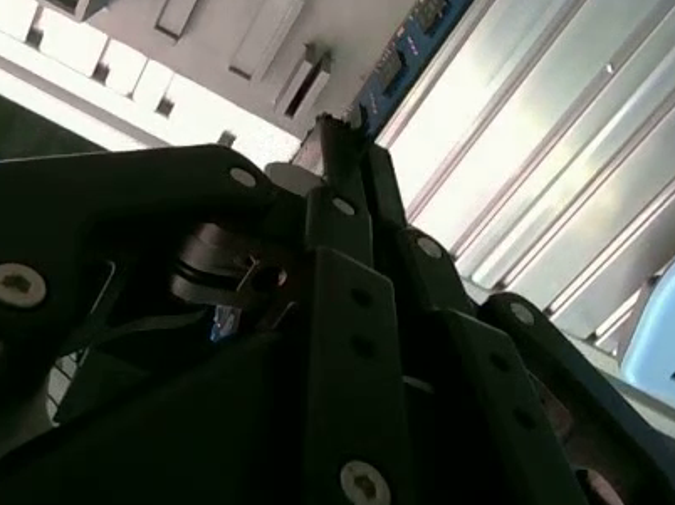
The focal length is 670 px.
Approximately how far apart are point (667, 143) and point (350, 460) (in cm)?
36.9

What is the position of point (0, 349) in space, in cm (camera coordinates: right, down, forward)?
(-3.5, 1.0, 6.7)

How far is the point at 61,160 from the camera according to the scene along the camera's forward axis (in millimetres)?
94

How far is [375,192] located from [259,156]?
0.252 meters

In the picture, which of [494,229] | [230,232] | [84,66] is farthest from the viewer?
[494,229]

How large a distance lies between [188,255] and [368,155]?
0.062m

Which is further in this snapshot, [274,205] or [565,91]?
[565,91]

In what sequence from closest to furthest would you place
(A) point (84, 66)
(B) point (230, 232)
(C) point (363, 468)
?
(C) point (363, 468) < (B) point (230, 232) < (A) point (84, 66)

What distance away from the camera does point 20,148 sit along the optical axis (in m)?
1.300

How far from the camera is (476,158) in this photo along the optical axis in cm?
38.6

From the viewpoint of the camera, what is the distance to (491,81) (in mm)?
361

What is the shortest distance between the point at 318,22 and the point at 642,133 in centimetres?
19.1

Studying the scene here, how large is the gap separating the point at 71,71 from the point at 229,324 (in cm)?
30.0

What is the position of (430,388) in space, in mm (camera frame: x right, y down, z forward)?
(14, 20, 100)

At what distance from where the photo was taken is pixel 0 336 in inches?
2.64

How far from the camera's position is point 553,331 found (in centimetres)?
13.0

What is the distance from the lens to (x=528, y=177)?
0.393 m

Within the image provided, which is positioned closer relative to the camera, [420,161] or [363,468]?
[363,468]

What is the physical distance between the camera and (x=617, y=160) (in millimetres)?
386

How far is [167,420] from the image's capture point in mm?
72

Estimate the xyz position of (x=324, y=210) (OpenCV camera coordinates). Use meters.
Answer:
(-0.002, -0.008, 0.120)

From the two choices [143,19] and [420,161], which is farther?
[420,161]

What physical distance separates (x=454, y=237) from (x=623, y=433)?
311mm
